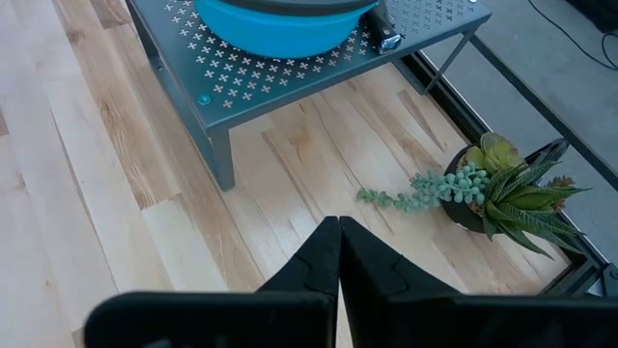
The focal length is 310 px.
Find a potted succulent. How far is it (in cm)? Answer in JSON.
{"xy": [490, 196], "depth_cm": 30.5}
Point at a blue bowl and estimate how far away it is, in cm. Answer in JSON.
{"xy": [271, 35], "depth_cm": 21.5}
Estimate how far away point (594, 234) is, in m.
1.384
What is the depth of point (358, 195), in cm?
36.7
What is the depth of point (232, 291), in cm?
30.5
